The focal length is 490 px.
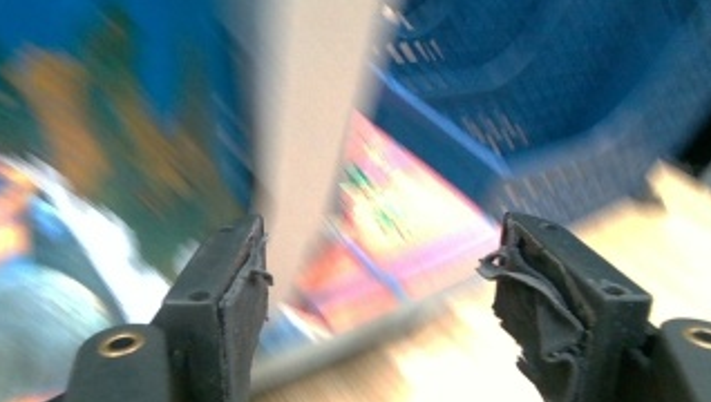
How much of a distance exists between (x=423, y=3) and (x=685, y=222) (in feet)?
0.881

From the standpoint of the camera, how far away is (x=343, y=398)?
0.683 ft

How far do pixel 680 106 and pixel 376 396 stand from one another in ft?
0.881

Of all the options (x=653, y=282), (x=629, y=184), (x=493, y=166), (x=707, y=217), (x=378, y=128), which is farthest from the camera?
(x=707, y=217)

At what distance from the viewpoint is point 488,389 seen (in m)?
0.227

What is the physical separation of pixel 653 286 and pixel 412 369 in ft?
0.596

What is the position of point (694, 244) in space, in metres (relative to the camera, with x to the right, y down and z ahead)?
(0.243, 0.032, 0.352)

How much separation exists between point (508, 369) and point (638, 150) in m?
0.179

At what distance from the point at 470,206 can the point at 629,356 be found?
6.90 inches

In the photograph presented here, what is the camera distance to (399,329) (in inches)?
9.49

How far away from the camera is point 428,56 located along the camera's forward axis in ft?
1.423

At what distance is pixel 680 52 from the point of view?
0.282 metres

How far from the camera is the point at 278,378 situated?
0.208 metres

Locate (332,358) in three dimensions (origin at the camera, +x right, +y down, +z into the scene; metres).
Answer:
(-0.011, 0.072, 0.221)

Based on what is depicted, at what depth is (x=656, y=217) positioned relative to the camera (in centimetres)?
36.9

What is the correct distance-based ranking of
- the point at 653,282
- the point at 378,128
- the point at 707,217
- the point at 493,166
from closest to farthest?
the point at 493,166
the point at 378,128
the point at 653,282
the point at 707,217

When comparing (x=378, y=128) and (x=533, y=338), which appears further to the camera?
(x=378, y=128)

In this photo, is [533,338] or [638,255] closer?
[533,338]

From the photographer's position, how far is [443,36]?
427mm

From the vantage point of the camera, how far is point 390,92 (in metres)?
0.263

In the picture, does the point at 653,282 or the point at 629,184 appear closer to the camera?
the point at 653,282

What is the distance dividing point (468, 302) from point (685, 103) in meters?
0.200

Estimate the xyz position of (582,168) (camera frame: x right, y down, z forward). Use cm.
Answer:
(13.2, -1.9, 28.7)
